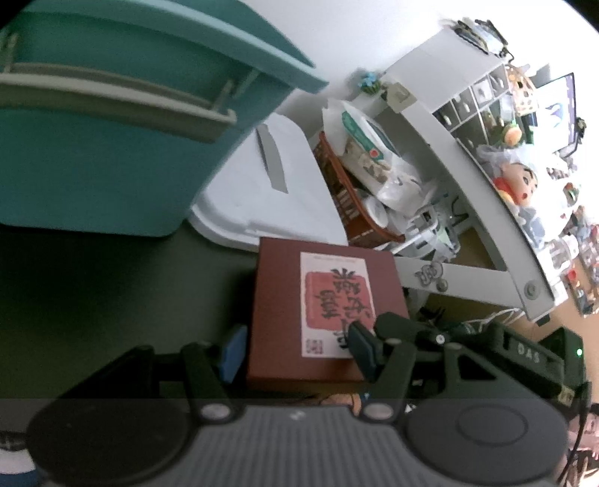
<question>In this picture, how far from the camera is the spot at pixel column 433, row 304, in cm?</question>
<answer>112.2</answer>
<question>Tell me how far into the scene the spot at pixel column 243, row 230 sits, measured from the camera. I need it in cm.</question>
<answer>22.1</answer>
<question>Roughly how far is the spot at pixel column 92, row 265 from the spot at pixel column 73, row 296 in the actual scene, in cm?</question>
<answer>2.5</answer>
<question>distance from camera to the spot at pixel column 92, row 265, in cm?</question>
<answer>13.7</answer>
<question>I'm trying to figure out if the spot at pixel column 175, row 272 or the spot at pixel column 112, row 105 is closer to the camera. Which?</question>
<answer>spot at pixel column 112, row 105</answer>
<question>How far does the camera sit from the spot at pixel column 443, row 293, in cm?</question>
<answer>30.9</answer>
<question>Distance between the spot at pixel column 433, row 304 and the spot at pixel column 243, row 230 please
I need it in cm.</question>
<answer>113.2</answer>
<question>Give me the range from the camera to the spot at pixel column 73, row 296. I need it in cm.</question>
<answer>12.0</answer>
